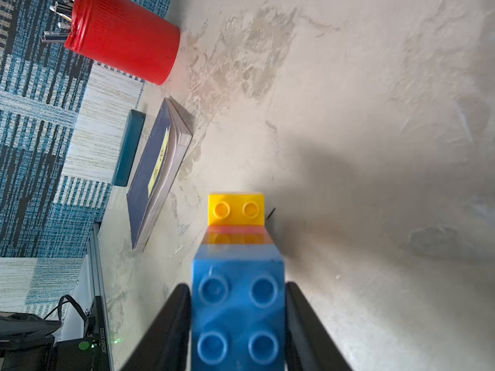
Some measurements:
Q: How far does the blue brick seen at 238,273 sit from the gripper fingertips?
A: approx 2.0cm
